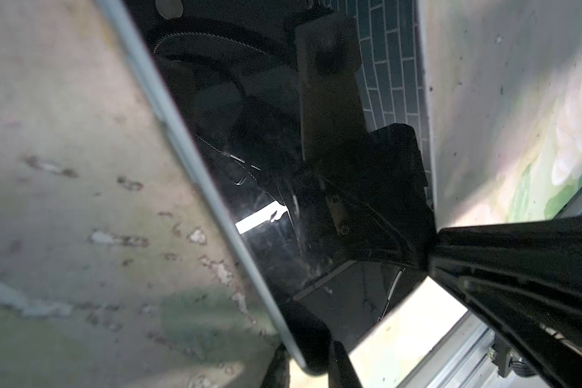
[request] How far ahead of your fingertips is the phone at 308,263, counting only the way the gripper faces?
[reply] 0.9 centimeters.
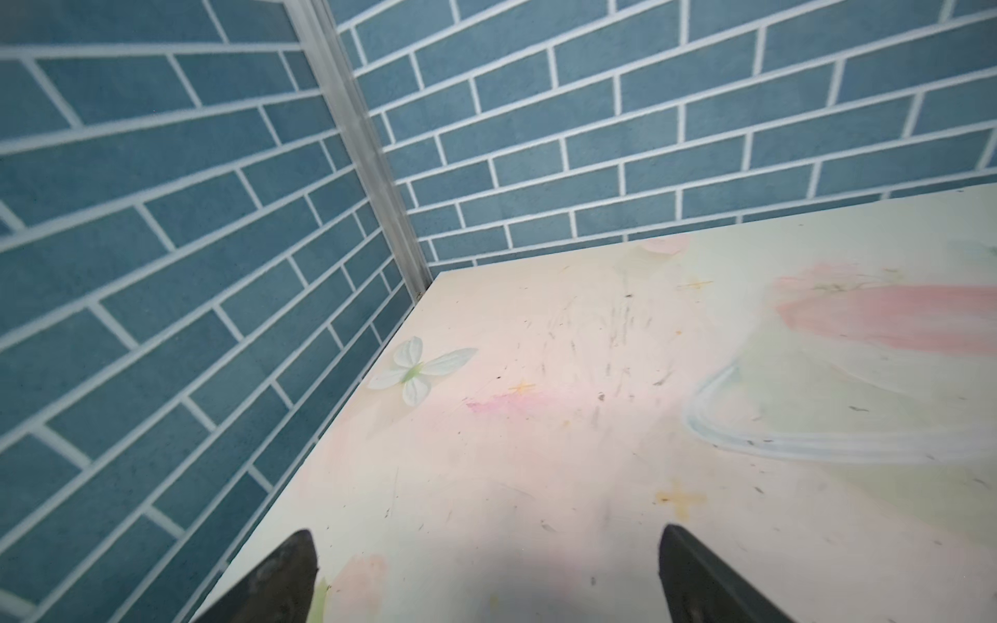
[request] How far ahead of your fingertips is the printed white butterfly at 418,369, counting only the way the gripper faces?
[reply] 25.5 centimeters.
